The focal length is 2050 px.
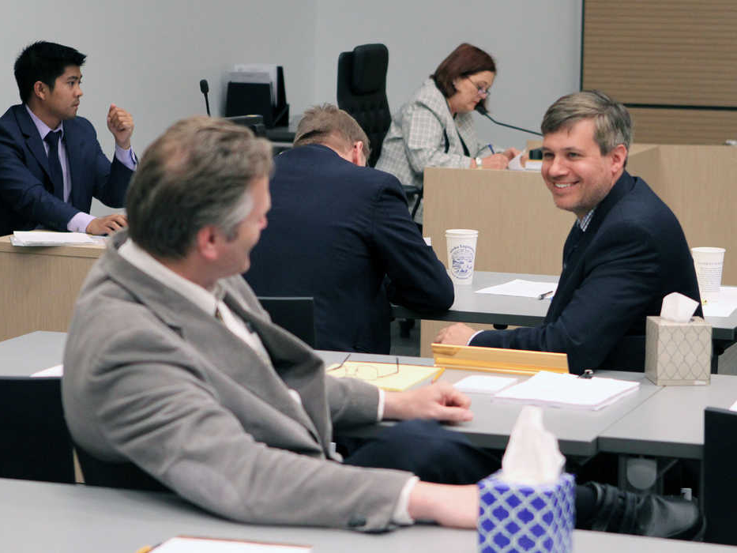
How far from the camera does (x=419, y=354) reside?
30.9 ft

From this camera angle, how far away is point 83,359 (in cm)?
268

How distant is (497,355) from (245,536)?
5.84 feet

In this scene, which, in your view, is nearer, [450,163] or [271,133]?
[450,163]

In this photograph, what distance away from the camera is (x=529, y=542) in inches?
88.6

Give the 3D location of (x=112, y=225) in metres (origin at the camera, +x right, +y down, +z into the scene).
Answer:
(-0.87, -0.17, 6.96)

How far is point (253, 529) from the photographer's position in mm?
2589

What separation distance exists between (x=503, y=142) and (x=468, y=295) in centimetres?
913

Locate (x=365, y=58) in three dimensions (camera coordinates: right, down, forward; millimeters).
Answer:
(-17, -1152, 10806)

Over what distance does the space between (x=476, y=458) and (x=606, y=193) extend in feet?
5.80

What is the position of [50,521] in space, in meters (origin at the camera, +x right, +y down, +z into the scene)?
(-0.42, 0.32, 2.68)

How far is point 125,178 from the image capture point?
26.0ft

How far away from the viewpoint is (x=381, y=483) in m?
2.58

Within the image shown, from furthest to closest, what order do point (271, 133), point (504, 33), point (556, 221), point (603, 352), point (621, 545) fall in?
point (504, 33)
point (271, 133)
point (556, 221)
point (603, 352)
point (621, 545)

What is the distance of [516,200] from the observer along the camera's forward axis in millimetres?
8611

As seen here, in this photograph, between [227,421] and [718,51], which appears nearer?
[227,421]

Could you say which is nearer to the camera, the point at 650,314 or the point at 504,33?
the point at 650,314

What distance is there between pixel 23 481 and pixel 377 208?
2.52 metres

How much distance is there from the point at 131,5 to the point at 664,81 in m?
4.59

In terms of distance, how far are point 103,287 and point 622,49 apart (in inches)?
467

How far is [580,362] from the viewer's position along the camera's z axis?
4500 mm

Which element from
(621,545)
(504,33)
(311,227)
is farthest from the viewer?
(504,33)

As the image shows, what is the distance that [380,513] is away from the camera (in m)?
2.55
